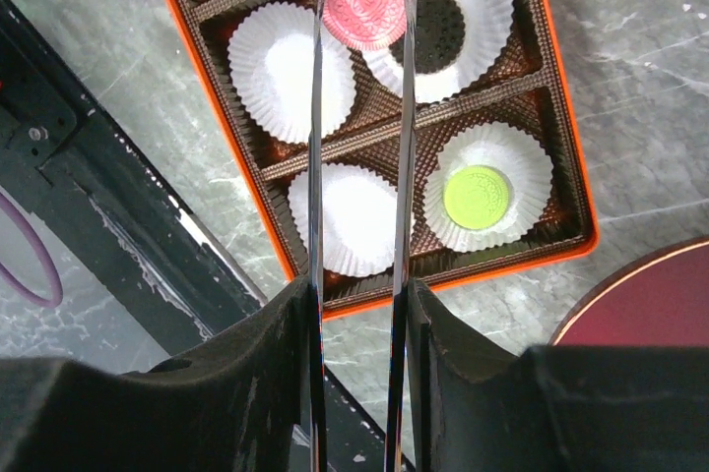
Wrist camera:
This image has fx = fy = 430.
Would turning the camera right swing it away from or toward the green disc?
toward
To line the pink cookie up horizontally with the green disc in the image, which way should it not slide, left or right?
left
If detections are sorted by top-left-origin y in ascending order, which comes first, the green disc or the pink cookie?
the pink cookie
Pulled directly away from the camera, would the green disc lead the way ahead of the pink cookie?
yes
